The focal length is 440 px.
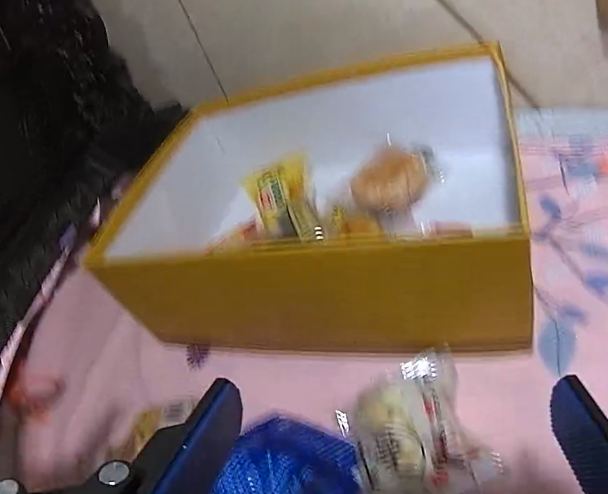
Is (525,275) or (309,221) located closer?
(525,275)

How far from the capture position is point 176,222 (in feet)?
1.402

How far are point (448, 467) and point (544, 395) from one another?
0.092 metres

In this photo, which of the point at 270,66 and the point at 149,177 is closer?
the point at 149,177

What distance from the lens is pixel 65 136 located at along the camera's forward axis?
1.859ft

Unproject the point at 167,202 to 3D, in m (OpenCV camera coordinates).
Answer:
(-0.137, -0.044, 0.416)

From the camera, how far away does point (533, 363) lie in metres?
0.244

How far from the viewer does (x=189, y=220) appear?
444 millimetres

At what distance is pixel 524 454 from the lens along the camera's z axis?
0.208m

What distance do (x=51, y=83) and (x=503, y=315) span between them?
25.01 inches

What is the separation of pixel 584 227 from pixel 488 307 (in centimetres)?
15.0

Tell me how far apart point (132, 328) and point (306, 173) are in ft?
0.803

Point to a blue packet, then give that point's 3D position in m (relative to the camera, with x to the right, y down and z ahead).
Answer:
[283, 489], at (-0.016, 0.127, 0.206)

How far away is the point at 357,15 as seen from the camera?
42.8 cm

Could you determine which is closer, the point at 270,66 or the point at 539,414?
the point at 539,414

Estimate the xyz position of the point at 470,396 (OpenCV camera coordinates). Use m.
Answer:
(0.103, 0.095, 0.249)

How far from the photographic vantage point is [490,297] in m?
0.213

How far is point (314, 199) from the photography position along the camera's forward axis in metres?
0.450
